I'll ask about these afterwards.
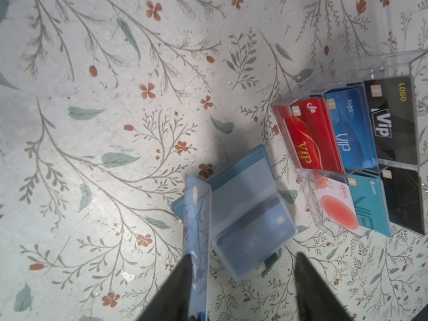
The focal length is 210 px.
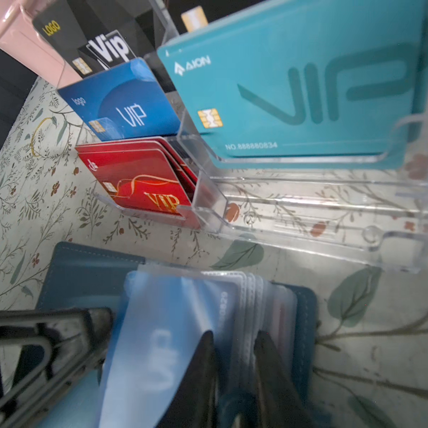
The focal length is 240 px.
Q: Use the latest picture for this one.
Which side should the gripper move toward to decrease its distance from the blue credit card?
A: Right.
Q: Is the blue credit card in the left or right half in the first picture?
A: Right.
